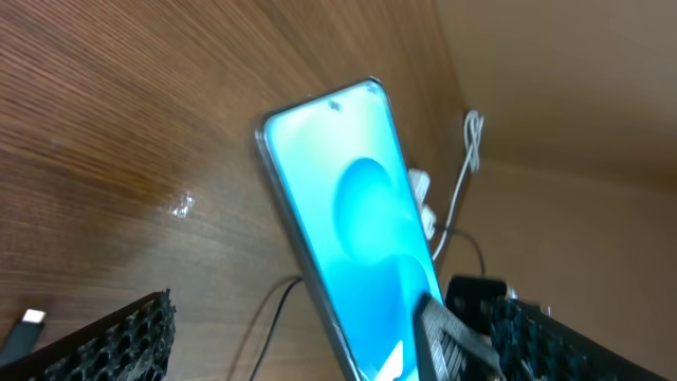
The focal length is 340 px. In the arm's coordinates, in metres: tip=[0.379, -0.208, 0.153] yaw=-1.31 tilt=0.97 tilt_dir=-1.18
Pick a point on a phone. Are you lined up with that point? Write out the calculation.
Phone: pixel (328, 141)
Going straight down, the gripper lands at: (84, 191)
Error right in the image: about 0.023 m
Error up in the image: about 0.041 m
Image right, in the arm's axes = (cos(yaw), sin(yaw)) = (cos(-1.31), sin(-1.31)) = (0.258, -0.966)
Image up, in the arm's axes = (-sin(yaw), cos(yaw)) = (0.966, 0.258)
Move = error right * image right + error up * image up = 0.023 * (0.258, -0.966) + 0.041 * (0.966, 0.258) = (0.046, -0.012) m
New position = tip + move = (0.379, -0.208) + (0.046, -0.012) = (0.425, -0.220) m
Distance to move = sqrt(0.046^2 + (-0.012)^2) = 0.048 m
Lined up (within 0.02 m)? 0.048 >= 0.02, so no
